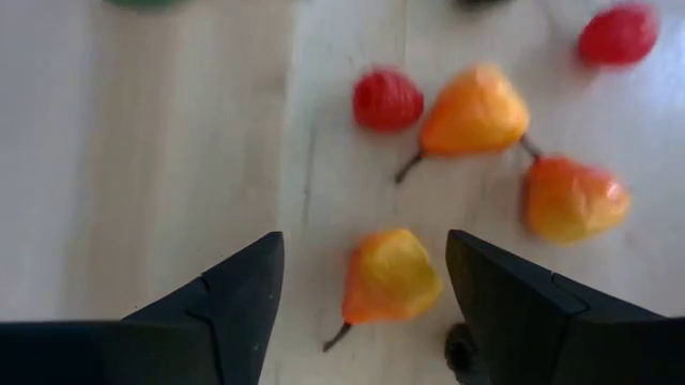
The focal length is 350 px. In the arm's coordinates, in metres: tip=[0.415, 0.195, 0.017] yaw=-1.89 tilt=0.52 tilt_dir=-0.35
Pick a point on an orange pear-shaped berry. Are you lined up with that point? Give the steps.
Orange pear-shaped berry: at (391, 275)
Spot straight below the gripper: (374, 249)
Error right in the picture ≈ 0.004 m
Error up in the picture ≈ -0.007 m
Picture right, in the arm's axes = (cos(yaw), sin(yaw)) = (cos(-1.89), sin(-1.89)) = (-0.314, -0.949)
Picture up, in the arm's axes = (-sin(yaw), cos(yaw)) = (0.949, -0.314)
Move = error right · picture right + error up · picture up = 0.004 · (-0.314, -0.949) + (-0.007) · (0.949, -0.314) = (-0.008, -0.002) m
New position = tip + move = (0.415, 0.195) + (-0.008, -0.002) = (0.407, 0.193) m
Length of the move = √((-0.008)² + (-0.002)²) = 0.008 m
Lined up (within 0.02 m)? 0.008 < 0.02, so yes
